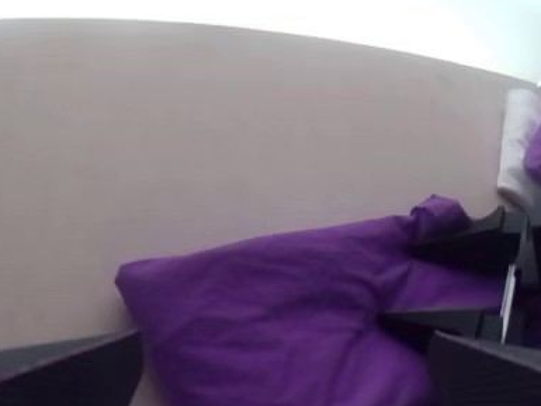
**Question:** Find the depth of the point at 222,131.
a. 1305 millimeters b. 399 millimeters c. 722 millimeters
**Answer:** b

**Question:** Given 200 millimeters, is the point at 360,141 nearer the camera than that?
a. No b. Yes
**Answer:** a

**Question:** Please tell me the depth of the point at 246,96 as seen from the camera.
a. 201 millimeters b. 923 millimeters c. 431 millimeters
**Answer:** c

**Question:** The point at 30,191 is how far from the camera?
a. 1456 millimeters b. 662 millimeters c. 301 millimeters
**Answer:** c

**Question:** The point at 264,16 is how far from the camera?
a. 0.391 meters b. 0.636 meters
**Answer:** b

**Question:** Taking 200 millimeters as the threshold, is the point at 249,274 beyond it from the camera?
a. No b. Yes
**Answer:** b

